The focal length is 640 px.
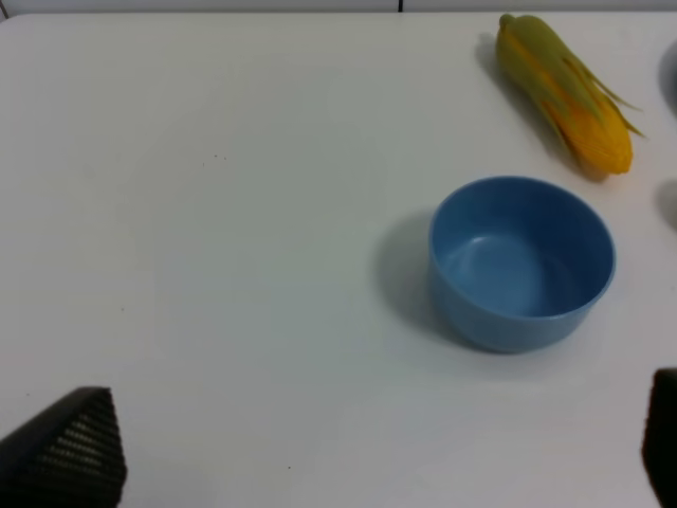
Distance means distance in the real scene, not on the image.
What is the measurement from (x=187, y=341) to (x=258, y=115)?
0.724 ft

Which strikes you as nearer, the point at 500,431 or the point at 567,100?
the point at 500,431

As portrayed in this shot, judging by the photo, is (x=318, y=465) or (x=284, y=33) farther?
(x=284, y=33)

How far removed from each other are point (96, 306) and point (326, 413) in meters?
0.16

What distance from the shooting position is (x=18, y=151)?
1.637 ft

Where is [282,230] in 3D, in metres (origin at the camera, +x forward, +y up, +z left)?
(0.456, 0.020, 0.044)

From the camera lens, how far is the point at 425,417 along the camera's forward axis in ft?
1.21

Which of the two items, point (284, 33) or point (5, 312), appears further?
point (284, 33)

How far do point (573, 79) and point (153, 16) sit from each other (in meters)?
0.39

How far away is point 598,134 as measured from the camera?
0.46m

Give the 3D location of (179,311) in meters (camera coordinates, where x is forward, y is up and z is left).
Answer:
(0.411, -0.034, 0.105)

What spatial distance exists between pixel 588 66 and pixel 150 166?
15.68 inches

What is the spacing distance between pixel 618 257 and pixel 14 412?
396 millimetres

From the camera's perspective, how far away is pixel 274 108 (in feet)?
1.78

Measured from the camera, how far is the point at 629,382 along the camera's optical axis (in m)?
0.39

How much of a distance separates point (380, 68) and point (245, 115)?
13.5cm

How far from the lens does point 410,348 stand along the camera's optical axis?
39.8cm

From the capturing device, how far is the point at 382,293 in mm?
424

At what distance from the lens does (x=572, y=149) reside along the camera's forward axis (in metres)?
0.50

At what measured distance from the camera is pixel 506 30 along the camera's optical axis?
0.54m

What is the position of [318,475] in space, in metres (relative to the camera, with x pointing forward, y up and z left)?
(0.346, -0.117, 0.014)
